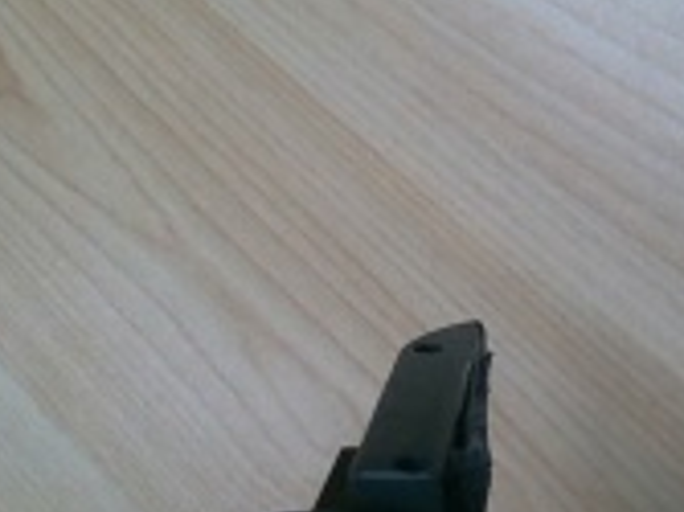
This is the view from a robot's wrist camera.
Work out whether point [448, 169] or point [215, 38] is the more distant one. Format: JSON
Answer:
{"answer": "point [215, 38]"}
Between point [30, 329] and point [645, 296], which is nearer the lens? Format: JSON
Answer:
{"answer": "point [645, 296]"}
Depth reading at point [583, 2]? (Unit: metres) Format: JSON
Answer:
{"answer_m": 0.161}
